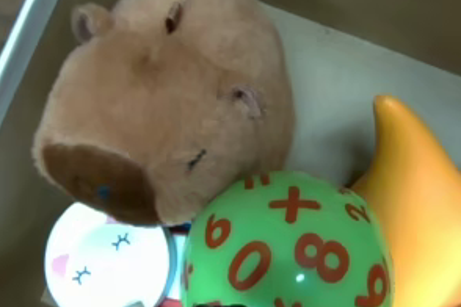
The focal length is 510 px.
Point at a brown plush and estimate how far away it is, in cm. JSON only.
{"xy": [165, 122], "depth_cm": 14.3}
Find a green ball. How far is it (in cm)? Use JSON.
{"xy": [287, 256], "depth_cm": 13.0}
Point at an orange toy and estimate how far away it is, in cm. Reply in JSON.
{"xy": [455, 220], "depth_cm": 16.7}
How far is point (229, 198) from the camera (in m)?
0.147
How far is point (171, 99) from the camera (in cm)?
14.4
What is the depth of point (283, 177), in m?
0.147
